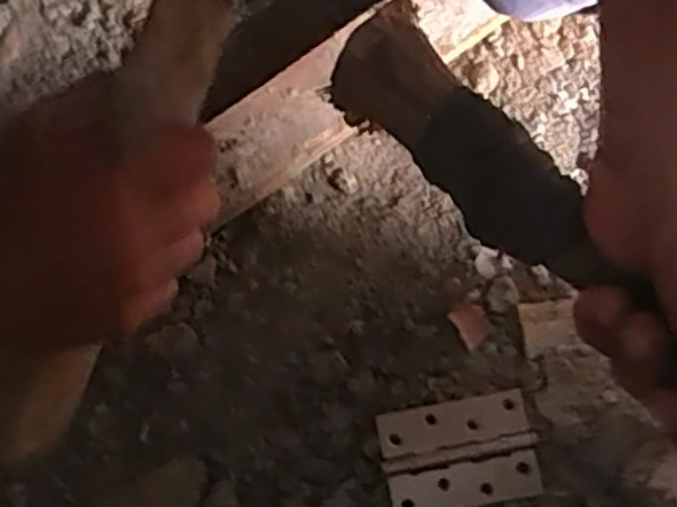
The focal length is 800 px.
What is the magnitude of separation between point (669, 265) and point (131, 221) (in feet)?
0.639

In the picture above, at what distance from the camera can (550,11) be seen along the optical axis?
1.251ft

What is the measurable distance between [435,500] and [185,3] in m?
0.355

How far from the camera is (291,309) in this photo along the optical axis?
1.870ft

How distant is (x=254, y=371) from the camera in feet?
1.858

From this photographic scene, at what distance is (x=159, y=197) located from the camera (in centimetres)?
31.8

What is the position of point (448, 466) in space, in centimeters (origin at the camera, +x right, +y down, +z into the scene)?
(7.5, 14.1, 53.1)

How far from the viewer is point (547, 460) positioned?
0.522m

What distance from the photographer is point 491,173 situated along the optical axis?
28.4 centimetres

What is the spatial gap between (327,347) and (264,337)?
45 millimetres

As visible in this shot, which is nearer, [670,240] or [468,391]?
[670,240]

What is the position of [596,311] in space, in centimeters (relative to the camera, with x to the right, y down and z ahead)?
(8.8, 2.0, 26.9)

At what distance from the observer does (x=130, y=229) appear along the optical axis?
31.4 cm

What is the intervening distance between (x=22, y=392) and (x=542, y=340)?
32.6cm

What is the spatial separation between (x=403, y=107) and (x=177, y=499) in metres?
0.364

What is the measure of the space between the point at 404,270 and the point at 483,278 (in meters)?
0.056

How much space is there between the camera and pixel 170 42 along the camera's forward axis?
32.8cm

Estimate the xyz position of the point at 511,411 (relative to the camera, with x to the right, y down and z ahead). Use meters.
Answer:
(0.117, 0.106, 0.533)

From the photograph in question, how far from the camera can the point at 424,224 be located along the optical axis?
56.9 cm

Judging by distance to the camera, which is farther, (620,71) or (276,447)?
(276,447)
